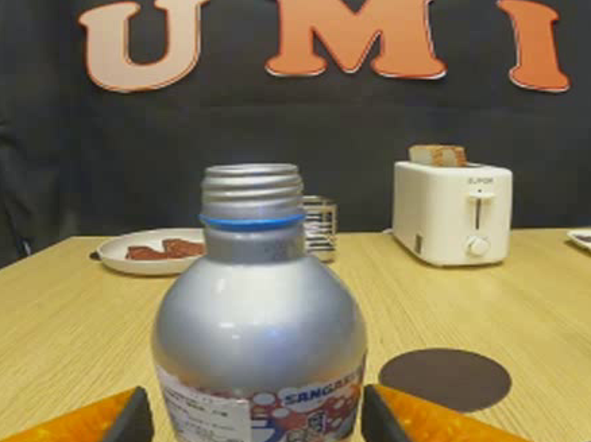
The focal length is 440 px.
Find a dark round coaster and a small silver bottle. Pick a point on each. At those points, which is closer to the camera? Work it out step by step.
Dark round coaster: at (456, 377), depth ≈ 28.4 cm
Small silver bottle: at (259, 324), depth ≈ 11.9 cm
Compare the depths: 11.9 < 28.4
Closer to the camera: small silver bottle
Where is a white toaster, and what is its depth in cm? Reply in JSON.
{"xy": [451, 200], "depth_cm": 49.6}
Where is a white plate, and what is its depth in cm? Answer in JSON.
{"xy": [162, 267], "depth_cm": 55.1}
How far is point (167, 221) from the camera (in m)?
0.940
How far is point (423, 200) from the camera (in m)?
0.533
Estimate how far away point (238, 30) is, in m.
0.776
